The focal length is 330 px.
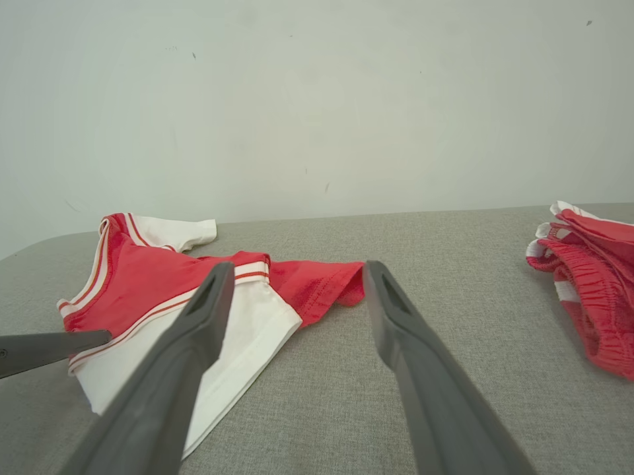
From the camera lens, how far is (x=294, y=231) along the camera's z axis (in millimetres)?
412

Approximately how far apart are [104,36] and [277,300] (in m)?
0.56

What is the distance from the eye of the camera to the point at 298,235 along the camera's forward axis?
1.322 feet

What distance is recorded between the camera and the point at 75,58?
0.53m

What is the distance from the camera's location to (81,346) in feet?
0.72

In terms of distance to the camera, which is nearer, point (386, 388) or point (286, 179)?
point (386, 388)

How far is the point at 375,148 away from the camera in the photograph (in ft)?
1.74

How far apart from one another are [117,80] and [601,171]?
79.3 cm

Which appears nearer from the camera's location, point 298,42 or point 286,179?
point 298,42

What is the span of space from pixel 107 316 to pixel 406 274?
261mm

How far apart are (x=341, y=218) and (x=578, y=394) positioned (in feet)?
0.99

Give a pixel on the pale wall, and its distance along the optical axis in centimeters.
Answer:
[310,99], 50.6 centimeters

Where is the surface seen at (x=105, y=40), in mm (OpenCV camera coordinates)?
(-344, -322, 506)

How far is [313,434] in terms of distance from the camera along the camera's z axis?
18.6 cm

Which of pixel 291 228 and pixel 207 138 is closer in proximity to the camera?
pixel 291 228

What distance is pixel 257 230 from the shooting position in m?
0.43

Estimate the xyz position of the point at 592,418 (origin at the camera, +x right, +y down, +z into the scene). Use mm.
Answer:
(148, 97, 172)

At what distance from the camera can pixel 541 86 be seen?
1.485ft
